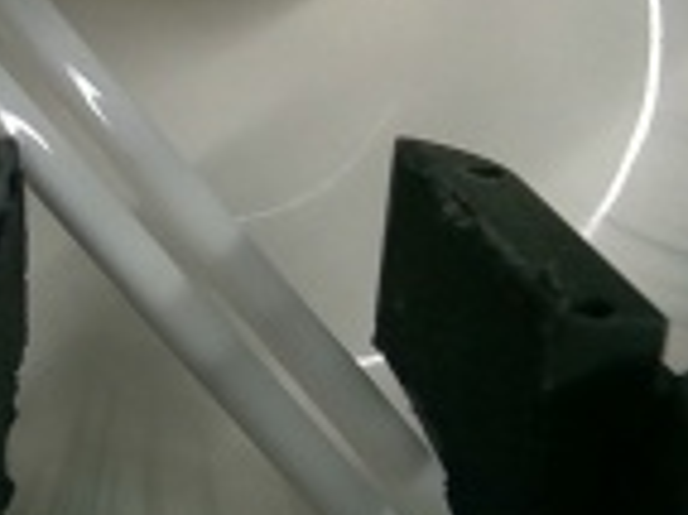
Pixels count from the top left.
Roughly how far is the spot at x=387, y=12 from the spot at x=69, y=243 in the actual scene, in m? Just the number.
0.06
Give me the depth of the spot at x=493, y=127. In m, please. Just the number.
0.16
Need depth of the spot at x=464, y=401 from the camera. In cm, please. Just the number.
9
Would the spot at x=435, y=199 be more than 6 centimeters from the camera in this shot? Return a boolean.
true
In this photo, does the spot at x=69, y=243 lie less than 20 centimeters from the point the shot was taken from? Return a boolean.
true
